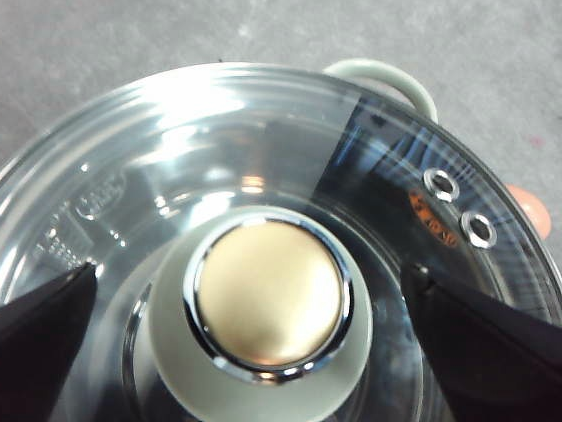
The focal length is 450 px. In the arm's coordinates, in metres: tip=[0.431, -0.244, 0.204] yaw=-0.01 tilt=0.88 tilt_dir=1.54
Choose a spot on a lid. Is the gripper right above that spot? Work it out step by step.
Lid: at (185, 146)
Where the gripper would land: (249, 274)
Gap right in the picture ≈ -0.031 m
Gap up in the picture ≈ 0.087 m
Picture right, in the arm's axes = (cos(yaw), sin(yaw)) = (cos(-0.01), sin(-0.01)) = (1.000, -0.010)
Picture up, in the arm's axes = (-sin(yaw), cos(yaw)) = (0.010, 1.000)
Move = gap right × picture right + gap up × picture up = -0.031 × (1.000, -0.010) + 0.087 × (0.010, 1.000) = (-0.030, 0.087) m
Target = tip + move = (0.431, -0.244) + (-0.030, 0.087) = (0.401, -0.157) m
Length of the move = √((-0.030)² + 0.087²) = 0.092 m
Lined up (within 0.02 m)? 0.092 ≥ 0.02, so no
